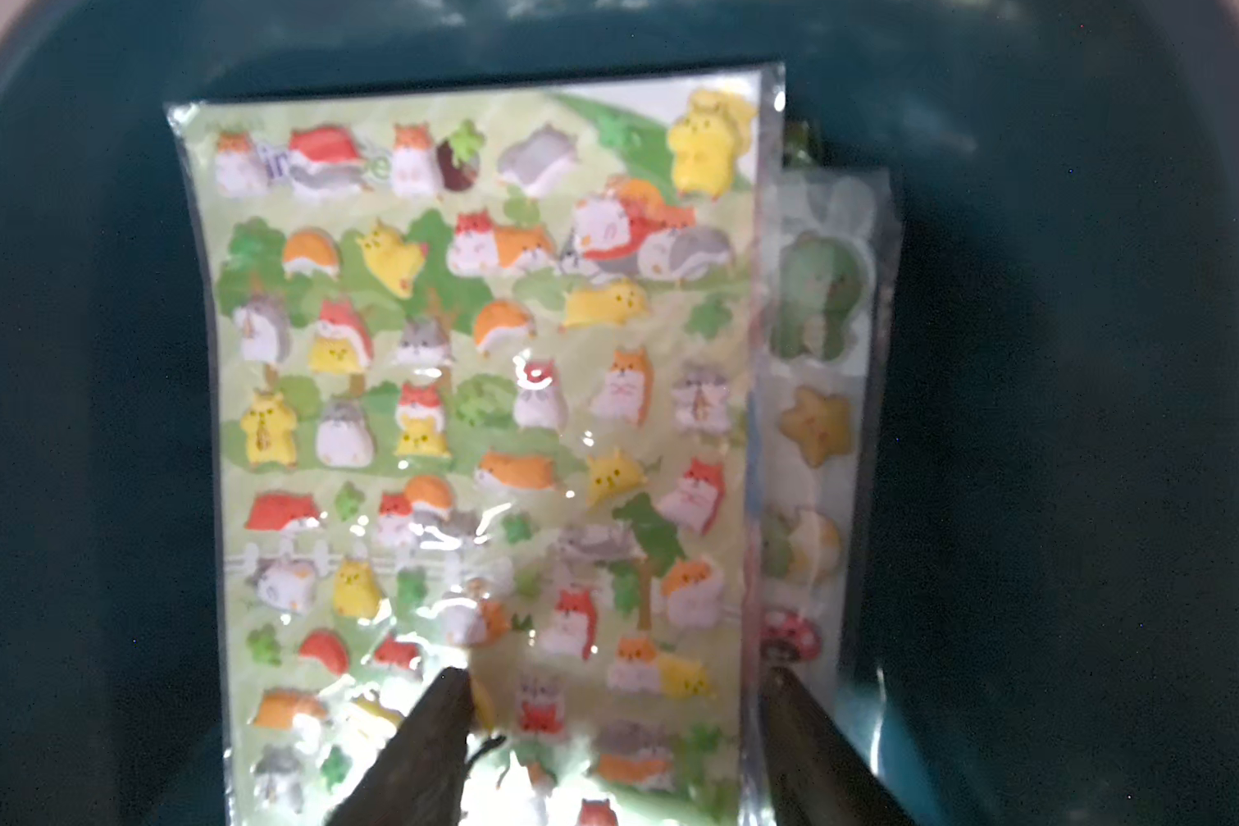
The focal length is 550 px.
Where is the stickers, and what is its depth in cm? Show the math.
Position in the image: (482, 372)
Endpoints: (220, 505), (744, 473)
Size in pixels = √((744 − 220)² + (505 − 473)²) = 525 px
Actual size ≈ 10.3 cm
Distance = focal length × actual size / size in pixels = 550 × 10.3 / 525 = 10.8 cm
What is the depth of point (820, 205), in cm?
8.5
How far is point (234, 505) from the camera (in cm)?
11.1
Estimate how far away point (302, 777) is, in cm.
11.2
